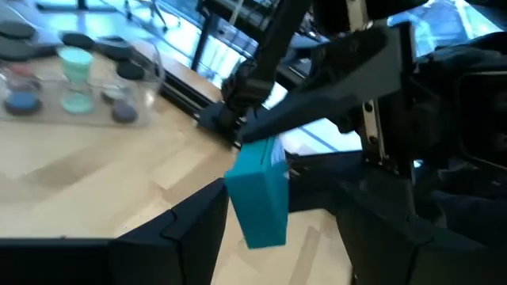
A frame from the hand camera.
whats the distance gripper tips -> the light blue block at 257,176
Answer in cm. 2.2
